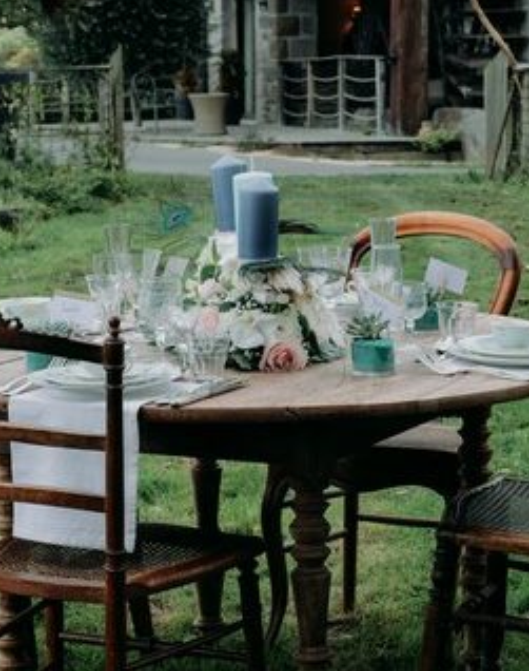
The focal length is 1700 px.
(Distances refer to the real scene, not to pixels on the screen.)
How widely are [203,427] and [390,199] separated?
35.5 ft

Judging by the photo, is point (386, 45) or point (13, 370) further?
point (386, 45)

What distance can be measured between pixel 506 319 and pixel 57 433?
5.31 ft

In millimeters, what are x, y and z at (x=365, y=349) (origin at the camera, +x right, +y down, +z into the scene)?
(253, 34, 4251)

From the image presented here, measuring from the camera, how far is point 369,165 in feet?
62.5

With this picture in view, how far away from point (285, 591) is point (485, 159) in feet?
39.8

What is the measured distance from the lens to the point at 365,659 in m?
5.07

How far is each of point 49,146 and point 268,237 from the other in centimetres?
1136

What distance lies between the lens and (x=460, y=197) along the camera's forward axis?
48.7 ft

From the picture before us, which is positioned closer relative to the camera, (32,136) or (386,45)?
(32,136)

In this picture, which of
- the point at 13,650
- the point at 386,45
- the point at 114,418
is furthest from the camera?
the point at 386,45

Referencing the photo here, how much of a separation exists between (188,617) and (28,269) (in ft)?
19.6

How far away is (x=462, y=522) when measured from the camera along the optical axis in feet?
14.4

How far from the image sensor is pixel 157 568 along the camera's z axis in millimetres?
4083

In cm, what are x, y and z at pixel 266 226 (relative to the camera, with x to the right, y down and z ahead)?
(1, -28, 437)

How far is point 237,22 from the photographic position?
28.7m

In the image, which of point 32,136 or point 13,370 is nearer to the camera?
point 13,370

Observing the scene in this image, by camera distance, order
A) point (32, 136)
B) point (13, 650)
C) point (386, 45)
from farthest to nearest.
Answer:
point (386, 45)
point (32, 136)
point (13, 650)

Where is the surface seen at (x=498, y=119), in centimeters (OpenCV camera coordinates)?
(230, -212, 1660)

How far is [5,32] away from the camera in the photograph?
33915mm

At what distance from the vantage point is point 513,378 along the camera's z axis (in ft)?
13.7

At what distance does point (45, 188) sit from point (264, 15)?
11.9 m

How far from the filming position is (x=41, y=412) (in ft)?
13.2
